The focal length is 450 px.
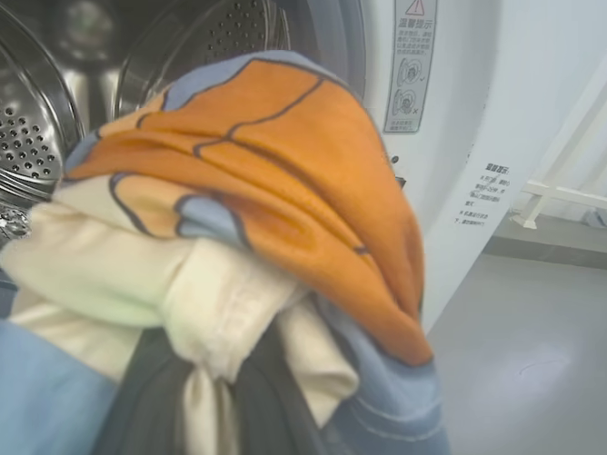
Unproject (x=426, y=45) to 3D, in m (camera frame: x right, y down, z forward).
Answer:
(0.066, -0.099, 0.249)

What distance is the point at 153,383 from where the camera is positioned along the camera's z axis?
0.065 m

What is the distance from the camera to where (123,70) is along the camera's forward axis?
18.41 inches

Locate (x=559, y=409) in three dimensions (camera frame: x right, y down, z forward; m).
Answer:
(0.478, 0.342, 0.953)

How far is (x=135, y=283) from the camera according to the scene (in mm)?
70

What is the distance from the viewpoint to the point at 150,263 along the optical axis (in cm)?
7.1

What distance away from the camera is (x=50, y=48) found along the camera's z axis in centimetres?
43.6

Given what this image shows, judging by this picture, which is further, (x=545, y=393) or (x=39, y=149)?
(x=545, y=393)

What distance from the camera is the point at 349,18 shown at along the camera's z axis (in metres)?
0.221

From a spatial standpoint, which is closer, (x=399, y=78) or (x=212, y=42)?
(x=399, y=78)

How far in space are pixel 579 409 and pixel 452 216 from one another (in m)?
0.868

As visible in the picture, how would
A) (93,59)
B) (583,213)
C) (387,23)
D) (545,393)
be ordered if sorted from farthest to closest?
1. (583,213)
2. (545,393)
3. (93,59)
4. (387,23)

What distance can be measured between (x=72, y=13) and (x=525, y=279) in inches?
52.58

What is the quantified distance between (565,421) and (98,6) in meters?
1.040

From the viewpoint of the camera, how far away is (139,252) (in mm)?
73

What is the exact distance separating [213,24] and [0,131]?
0.271 meters

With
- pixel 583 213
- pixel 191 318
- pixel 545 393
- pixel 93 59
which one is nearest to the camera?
pixel 191 318

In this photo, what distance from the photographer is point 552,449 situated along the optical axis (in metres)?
0.853

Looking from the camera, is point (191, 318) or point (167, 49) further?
point (167, 49)

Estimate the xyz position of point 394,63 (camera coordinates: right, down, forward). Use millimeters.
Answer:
(49, -89, 248)

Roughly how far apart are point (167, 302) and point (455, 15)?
234mm

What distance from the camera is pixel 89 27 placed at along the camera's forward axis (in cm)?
43.7

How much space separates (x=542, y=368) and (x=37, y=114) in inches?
42.39
